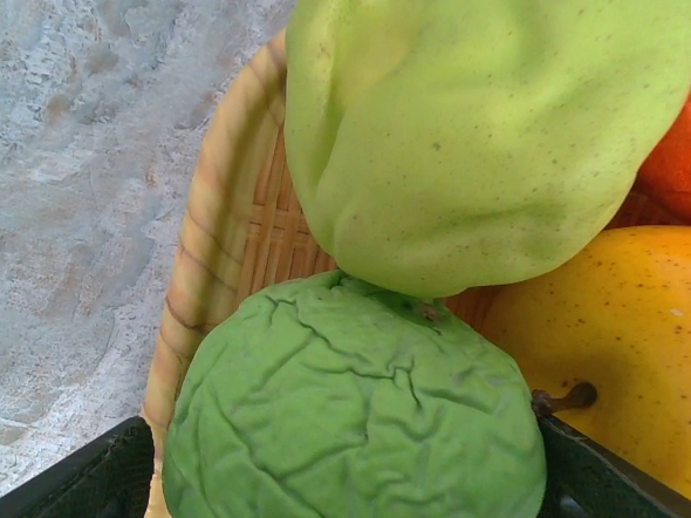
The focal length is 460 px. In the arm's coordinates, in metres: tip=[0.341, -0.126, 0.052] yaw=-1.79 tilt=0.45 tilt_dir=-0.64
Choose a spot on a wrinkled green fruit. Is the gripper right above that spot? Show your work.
Wrinkled green fruit: at (353, 434)
Where the gripper would land: (339, 441)
Gap right in the image ≈ -0.003 m
Gap up in the image ≈ 0.013 m
Image right, in the arm's axes = (cos(yaw), sin(yaw)) = (cos(-1.79), sin(-1.79)) = (-0.217, -0.976)
Image up, in the arm's axes = (-sin(yaw), cos(yaw)) = (0.976, -0.217)
Move = gap right × image right + gap up × image up = -0.003 × (-0.217, -0.976) + 0.013 × (0.976, -0.217) = (0.013, 0.000) m
Target = tip + move = (0.341, -0.126) + (0.013, 0.000) = (0.354, -0.126) m
Length of the move = √(0.013² + 0.000²) = 0.013 m
Lined up (within 0.02 m)? 0.013 < 0.02, so yes
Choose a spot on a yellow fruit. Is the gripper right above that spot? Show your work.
Yellow fruit: at (634, 352)
Where the gripper would land: (339, 441)
Gap right in the image ≈ 0.050 m
Gap up in the image ≈ 0.021 m
Image right, in the arm's axes = (cos(yaw), sin(yaw)) = (cos(-1.79), sin(-1.79)) = (-0.217, -0.976)
Image up, in the arm's axes = (-sin(yaw), cos(yaw)) = (0.976, -0.217)
Move = gap right × image right + gap up × image up = 0.050 × (-0.217, -0.976) + 0.021 × (0.976, -0.217) = (0.010, -0.053) m
Target = tip + move = (0.341, -0.126) + (0.010, -0.053) = (0.351, -0.179) m
Length of the move = √(0.010² + (-0.053)²) = 0.054 m
Lined up (within 0.02 m)? 0.054 ≥ 0.02, so no
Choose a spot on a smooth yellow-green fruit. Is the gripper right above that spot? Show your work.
Smooth yellow-green fruit: at (487, 129)
Where the gripper would land: (339, 441)
Gap right in the image ≈ 0.014 m
Gap up in the image ≈ 0.055 m
Image right, in the arm's axes = (cos(yaw), sin(yaw)) = (cos(-1.79), sin(-1.79)) = (-0.217, -0.976)
Image up, in the arm's axes = (-sin(yaw), cos(yaw)) = (0.976, -0.217)
Move = gap right × image right + gap up × image up = 0.014 × (-0.217, -0.976) + 0.055 × (0.976, -0.217) = (0.051, -0.026) m
Target = tip + move = (0.341, -0.126) + (0.051, -0.026) = (0.392, -0.152) m
Length of the move = √(0.051² + (-0.026)²) = 0.057 m
Lined up (within 0.02 m)? 0.057 ≥ 0.02, so no
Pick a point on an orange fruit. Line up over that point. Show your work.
Orange fruit: at (684, 152)
Where the gripper would land: (339, 441)
Gap right in the image ≈ 0.073 m
Gap up in the image ≈ 0.059 m
Image right, in the arm's axes = (cos(yaw), sin(yaw)) = (cos(-1.79), sin(-1.79)) = (-0.217, -0.976)
Image up, in the arm's axes = (-sin(yaw), cos(yaw)) = (0.976, -0.217)
Move = gap right × image right + gap up × image up = 0.073 × (-0.217, -0.976) + 0.059 × (0.976, -0.217) = (0.042, -0.084) m
Target = tip + move = (0.341, -0.126) + (0.042, -0.084) = (0.383, -0.210) m
Length of the move = √(0.042² + (-0.084)²) = 0.094 m
Lined up already (within 0.02 m)? 0.094 ≥ 0.02, so no
